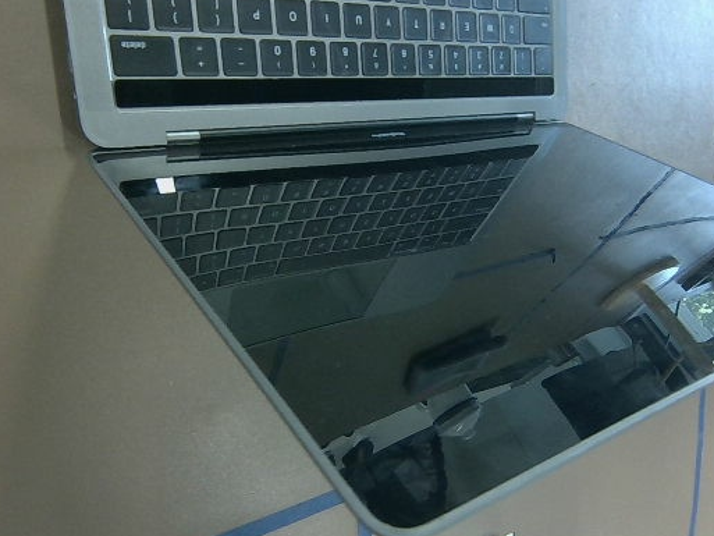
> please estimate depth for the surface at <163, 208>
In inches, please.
9.1 inches
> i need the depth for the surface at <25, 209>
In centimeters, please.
25.7 centimeters
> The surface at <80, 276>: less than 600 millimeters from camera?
yes
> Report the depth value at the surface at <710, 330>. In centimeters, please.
20.6 centimeters
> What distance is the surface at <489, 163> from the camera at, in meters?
0.331 meters
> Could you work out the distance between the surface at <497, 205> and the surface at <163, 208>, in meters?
0.137 meters
